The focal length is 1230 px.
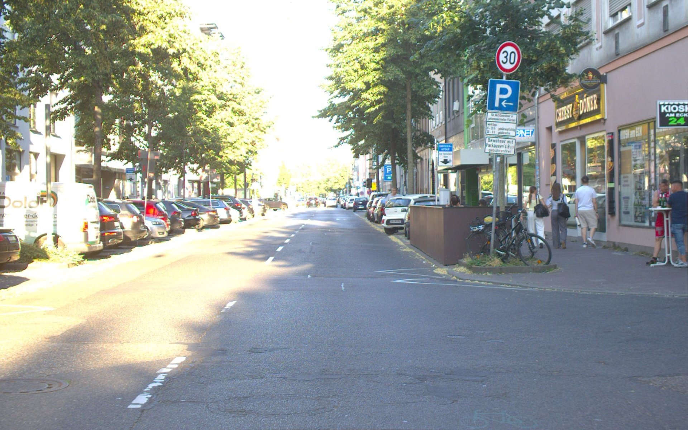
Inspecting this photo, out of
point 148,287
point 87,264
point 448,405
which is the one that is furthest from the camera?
point 87,264

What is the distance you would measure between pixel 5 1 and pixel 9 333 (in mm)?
12904

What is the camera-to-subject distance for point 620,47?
29.7 meters

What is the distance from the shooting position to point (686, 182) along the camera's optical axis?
2261 centimetres

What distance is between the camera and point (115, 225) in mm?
31590

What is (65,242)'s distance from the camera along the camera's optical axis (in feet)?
94.5

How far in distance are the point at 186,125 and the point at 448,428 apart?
46.0 meters

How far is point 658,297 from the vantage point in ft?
61.8

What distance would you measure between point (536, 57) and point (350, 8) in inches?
1128

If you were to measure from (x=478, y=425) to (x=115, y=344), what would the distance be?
18.7ft

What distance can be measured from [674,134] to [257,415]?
18180 millimetres

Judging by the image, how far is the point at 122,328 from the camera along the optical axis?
1444 cm

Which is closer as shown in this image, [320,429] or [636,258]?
[320,429]

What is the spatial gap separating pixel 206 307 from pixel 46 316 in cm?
219

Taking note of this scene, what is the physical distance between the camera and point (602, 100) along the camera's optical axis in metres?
30.9

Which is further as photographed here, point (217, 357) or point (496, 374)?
point (217, 357)

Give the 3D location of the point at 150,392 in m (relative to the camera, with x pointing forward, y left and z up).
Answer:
(9.47, 1.48, -1.40)

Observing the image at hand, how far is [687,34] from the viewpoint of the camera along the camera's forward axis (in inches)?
933

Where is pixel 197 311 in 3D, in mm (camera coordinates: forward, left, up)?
(16598, 1947, -1358)

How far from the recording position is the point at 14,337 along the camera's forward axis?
538 inches

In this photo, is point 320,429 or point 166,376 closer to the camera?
point 320,429

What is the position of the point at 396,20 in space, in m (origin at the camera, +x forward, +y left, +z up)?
(51.63, -2.32, 7.94)

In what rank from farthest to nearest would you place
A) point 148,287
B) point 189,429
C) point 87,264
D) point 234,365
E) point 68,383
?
point 87,264 > point 148,287 > point 234,365 > point 68,383 > point 189,429
